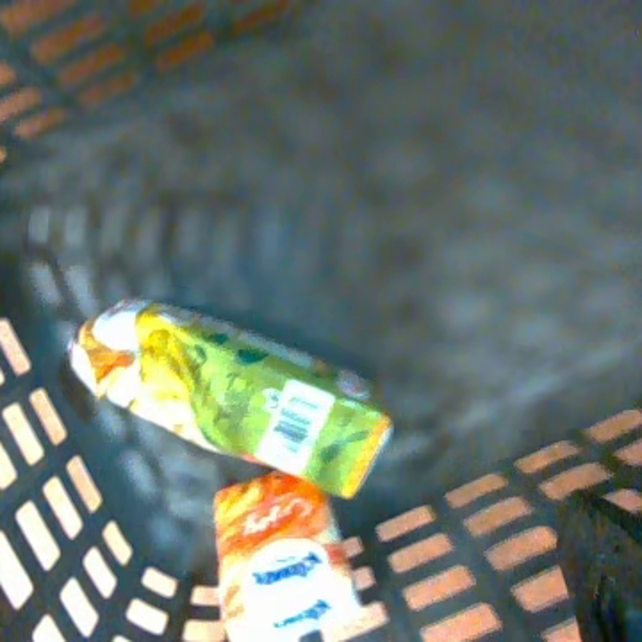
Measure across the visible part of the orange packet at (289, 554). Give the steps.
True size ~ 5.2 cm
Opposite edges: (220, 572), (340, 542)
Size in pixels = sqrt((340 - 220)**2 + (572 - 542)**2) = 124 px
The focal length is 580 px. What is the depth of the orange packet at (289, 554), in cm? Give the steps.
Distance = focal length * true size / size in pixels = 580 * 5.2 / 124 = 24.3 cm
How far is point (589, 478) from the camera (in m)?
0.243
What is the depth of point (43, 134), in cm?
25.6
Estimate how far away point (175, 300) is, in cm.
28.2
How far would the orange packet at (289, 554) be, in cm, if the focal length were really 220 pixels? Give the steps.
Distance = focal length * true size / size in pixels = 220 * 5.2 / 124 = 9.2 cm
